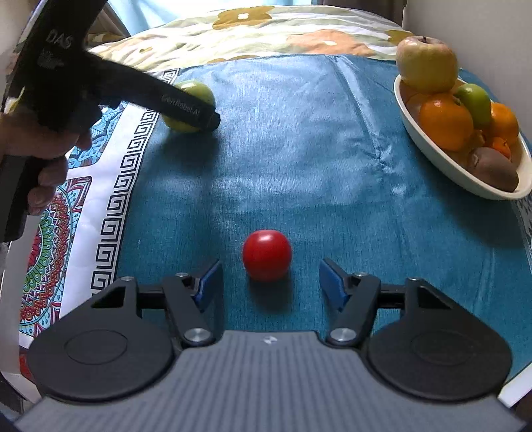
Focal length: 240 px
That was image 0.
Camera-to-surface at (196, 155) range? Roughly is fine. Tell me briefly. 23 centimeters or so.
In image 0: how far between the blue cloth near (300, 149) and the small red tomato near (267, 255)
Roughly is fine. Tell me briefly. Somewhere around 11 centimeters.
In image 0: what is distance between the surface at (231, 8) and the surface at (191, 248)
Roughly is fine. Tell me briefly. Around 128 centimeters, point to point.
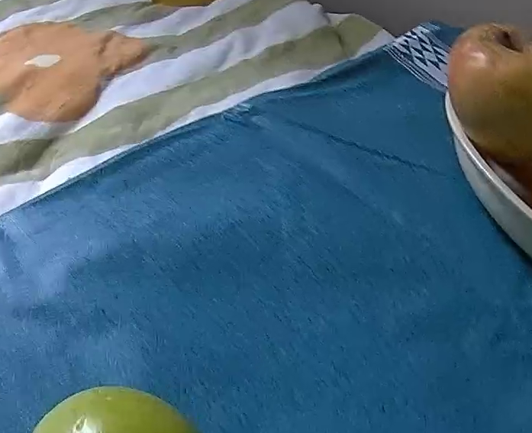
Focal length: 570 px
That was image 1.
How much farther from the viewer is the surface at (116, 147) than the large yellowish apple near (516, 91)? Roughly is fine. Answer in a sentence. Depth difference is 39 centimeters.
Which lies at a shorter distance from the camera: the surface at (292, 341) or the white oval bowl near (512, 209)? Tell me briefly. Looks like the surface at (292, 341).
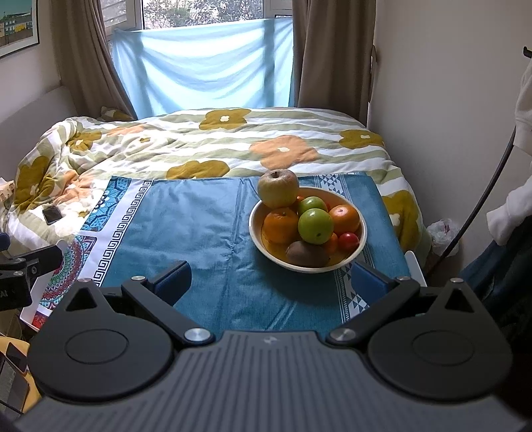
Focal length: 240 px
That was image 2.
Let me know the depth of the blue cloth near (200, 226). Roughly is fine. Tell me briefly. Around 46 centimeters.
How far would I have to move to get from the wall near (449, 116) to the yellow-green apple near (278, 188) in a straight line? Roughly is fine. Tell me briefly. Best guess: 85 centimeters.
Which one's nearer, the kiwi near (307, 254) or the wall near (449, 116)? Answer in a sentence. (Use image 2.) The kiwi sits closer.
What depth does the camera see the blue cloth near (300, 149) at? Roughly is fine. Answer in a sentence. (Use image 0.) It's 22 centimeters away.
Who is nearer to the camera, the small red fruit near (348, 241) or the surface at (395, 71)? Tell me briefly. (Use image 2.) The small red fruit near (348, 241).
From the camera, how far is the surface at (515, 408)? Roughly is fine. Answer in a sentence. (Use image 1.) I'd estimate 21 centimeters.
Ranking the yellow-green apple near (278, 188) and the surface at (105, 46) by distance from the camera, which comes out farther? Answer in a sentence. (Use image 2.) The more distant is the surface at (105, 46).
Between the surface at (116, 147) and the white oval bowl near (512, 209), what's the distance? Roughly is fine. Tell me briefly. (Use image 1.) Roughly 48 centimeters in a straight line.
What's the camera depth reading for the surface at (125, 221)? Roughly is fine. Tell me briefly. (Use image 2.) About 47 centimeters.
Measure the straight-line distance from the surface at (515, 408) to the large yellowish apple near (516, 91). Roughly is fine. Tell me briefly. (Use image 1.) Close to 14 centimeters.
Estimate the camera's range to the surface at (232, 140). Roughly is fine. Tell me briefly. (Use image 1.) Estimated at 31 centimeters.
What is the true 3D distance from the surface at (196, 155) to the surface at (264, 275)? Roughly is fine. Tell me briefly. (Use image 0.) approx 14 centimeters
